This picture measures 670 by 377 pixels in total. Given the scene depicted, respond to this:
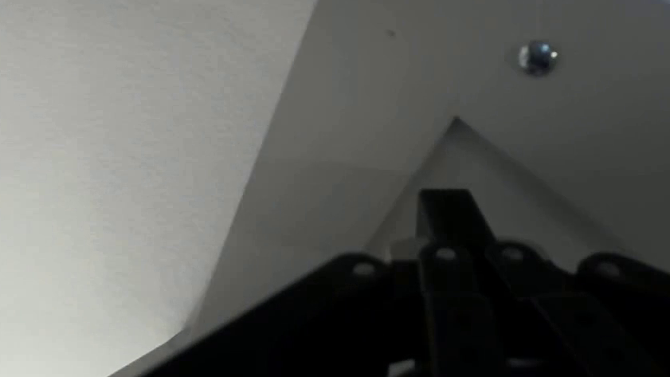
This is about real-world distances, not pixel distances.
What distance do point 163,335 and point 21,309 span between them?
0.167m

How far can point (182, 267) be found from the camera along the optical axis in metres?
0.486

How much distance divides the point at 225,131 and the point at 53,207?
194mm

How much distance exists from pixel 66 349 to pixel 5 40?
0.287 metres

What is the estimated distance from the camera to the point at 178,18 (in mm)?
456

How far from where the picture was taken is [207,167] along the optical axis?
0.465 metres

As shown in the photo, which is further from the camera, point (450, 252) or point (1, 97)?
point (1, 97)

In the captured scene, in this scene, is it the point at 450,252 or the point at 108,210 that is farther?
the point at 108,210

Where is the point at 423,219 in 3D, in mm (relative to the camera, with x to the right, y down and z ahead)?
(23, 8, 154)

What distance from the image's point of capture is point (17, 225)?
1.805 feet

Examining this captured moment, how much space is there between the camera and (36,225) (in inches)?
21.32

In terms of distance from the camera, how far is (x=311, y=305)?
108 mm

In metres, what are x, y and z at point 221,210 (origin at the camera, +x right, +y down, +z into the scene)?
(-0.091, 0.018, 0.466)

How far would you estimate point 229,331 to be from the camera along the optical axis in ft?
0.337

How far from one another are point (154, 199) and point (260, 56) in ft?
0.503

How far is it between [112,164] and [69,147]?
0.048 m

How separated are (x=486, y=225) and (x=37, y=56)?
48.8cm

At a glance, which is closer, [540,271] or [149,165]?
[540,271]

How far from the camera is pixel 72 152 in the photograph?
513mm

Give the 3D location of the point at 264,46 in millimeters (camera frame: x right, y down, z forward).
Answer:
(-52, -106, 433)

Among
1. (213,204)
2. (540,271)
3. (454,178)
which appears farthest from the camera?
(213,204)

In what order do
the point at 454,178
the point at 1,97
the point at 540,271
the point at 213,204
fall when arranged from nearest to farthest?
the point at 540,271 → the point at 454,178 → the point at 213,204 → the point at 1,97

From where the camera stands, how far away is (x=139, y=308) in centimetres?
50.7
